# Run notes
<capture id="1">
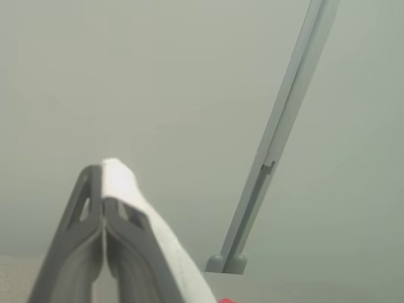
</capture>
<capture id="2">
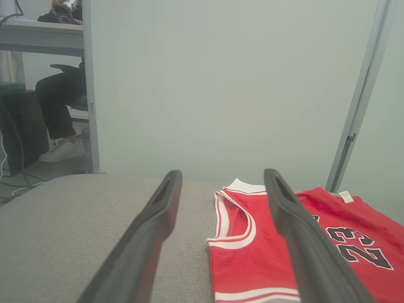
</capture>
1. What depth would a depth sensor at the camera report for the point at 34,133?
145.6 cm.
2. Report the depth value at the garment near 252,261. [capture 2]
27.3 cm.
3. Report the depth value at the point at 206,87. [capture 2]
75.3 cm.
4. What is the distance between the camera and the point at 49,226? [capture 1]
70.3 cm.
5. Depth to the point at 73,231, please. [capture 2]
33.5 cm.
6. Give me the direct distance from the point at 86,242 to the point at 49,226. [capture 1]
71.4 cm.
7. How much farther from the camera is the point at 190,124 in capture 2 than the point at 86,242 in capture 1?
72.6 cm.
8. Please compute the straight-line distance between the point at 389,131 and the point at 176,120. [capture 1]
59.1 cm.
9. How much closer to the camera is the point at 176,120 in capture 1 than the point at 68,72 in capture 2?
75.1 cm.
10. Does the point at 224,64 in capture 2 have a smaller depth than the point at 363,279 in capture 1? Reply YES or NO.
YES.
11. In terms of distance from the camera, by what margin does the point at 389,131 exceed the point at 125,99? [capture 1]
34.0 cm.
